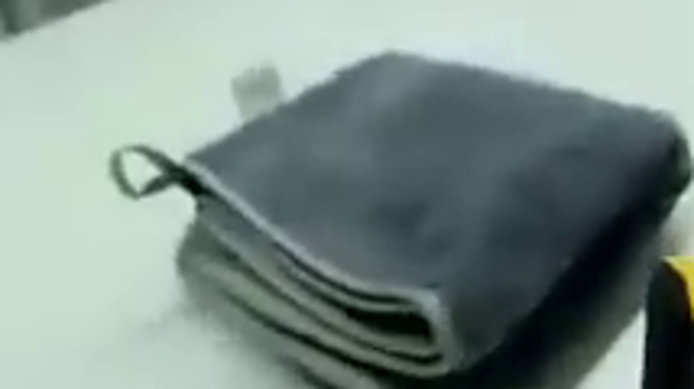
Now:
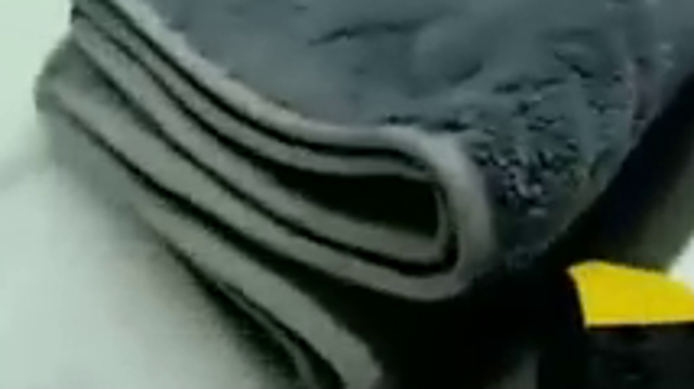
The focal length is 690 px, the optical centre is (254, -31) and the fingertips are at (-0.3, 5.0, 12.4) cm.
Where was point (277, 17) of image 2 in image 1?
[338, 200]
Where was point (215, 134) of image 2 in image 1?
[307, 287]
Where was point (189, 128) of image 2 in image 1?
[290, 284]
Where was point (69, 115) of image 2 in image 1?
[205, 276]
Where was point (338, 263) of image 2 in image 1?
[384, 360]
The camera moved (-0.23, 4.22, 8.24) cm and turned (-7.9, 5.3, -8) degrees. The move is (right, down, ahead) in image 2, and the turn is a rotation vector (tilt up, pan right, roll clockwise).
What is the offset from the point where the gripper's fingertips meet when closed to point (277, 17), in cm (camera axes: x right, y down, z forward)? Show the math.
Same point in image 1: (338, 200)
Lens distortion: too large to triangulate
Depth ≈ 15.9 cm
Right of the camera = (x − centre x) × depth / focal length = (277 − 254) × 15.9 / 690 = 0.5 cm
Down from the camera = (y − centre y) × depth / focal length = (17 − (-31)) × 15.9 / 690 = 1.1 cm
From the fingertips = (right, down, depth) − fingertips = (0.5, 1.1, 15.9) − (-0.3, 5.0, 12.4) = (0.8, -3.9, 3.5) cm
Is that point where the fingertips would close? no
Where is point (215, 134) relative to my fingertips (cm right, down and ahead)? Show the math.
Same point in image 1: (307, 287)
Lens distortion: too large to triangulate
Depth ≈ 13.8 cm
Right of the camera = (x − centre x) × depth / focal length = (215 − 254) × 13.8 / 690 = -0.8 cm
Down from the camera = (y − centre y) × depth / focal length = (134 − (-31)) × 13.8 / 690 = 3.3 cm
From the fingertips = (right, down, depth) − fingertips = (-0.8, 3.3, 13.8) − (-0.3, 5.0, 12.4) = (-0.5, -1.7, 1.4) cm
Is that point where the fingertips would close? maybe
